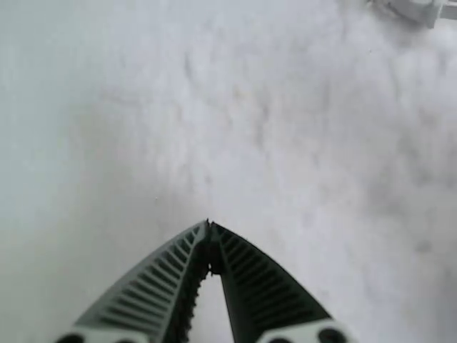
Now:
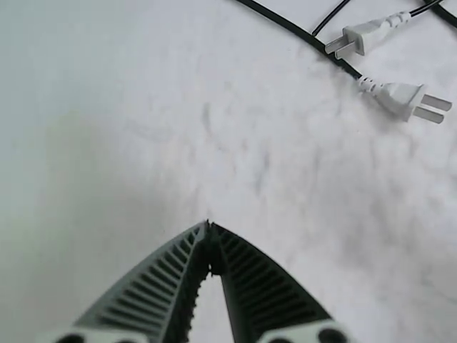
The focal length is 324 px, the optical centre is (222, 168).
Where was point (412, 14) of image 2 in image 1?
out of view
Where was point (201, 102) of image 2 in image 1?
[181, 52]
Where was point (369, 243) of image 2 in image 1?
[399, 186]
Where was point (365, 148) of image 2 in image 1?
[384, 73]
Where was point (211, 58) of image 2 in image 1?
out of view
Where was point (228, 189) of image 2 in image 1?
[225, 148]
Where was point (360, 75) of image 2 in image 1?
out of view
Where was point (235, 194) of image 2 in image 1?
[235, 152]
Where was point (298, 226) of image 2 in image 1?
[311, 179]
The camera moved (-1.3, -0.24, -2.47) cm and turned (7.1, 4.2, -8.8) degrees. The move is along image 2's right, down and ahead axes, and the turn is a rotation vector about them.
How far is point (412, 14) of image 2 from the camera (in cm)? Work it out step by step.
In image 1: out of view, so can't triangulate
Estimated depth ≈ 18.7 cm
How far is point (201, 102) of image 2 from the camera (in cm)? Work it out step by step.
In image 1: (181, 52)
Lens distortion: small
Corrected for the turn = (181, 52) rotated by (-7.1, -4.2, 8.8) degrees = (173, 88)
Shift in x = 173 - 201 = -28 px
Pixels from centre = 173 - 222 = -49 px
Depth = (focal length * move right - pixels from centre * move ahead) / shift = (324 * (-1.3) - (-49) * (-2.47)) / (-28) = (-421.2 - 121.03) / (-28) = -542.23 / (-28) = 19.4 cm
